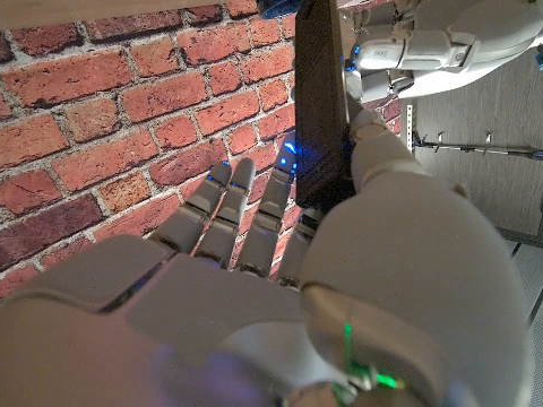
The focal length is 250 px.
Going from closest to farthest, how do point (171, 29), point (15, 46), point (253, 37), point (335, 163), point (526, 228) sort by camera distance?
1. point (335, 163)
2. point (15, 46)
3. point (171, 29)
4. point (253, 37)
5. point (526, 228)

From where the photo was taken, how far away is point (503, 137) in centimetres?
154.9

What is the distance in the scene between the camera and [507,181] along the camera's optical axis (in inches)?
63.97

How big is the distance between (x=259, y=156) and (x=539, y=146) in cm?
173.3

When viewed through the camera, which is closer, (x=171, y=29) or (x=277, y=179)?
(x=277, y=179)

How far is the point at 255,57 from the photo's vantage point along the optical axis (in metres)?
0.65

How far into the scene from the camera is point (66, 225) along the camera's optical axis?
0.49 metres

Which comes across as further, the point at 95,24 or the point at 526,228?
the point at 526,228

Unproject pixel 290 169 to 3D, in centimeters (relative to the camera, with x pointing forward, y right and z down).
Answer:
(14.7, 1.1, -1.8)

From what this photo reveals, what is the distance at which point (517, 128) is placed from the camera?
1484 mm

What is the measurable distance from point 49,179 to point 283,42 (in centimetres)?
61.2

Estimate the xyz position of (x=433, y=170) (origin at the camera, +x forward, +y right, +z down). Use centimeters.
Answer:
(195.5, 126.1, -23.7)

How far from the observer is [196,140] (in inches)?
23.68

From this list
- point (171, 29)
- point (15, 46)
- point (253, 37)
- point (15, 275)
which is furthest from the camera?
point (253, 37)

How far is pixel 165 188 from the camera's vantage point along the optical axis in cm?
58.0

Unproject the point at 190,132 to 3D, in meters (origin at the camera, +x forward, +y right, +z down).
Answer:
(0.590, -0.187, -0.151)

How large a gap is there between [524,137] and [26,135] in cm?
217.9

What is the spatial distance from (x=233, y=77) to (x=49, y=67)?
0.35 meters

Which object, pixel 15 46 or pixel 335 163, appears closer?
pixel 335 163

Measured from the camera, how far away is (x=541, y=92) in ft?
4.46

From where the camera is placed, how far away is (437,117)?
178.0cm

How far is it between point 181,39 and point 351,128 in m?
0.57

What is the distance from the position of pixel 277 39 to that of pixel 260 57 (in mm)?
73
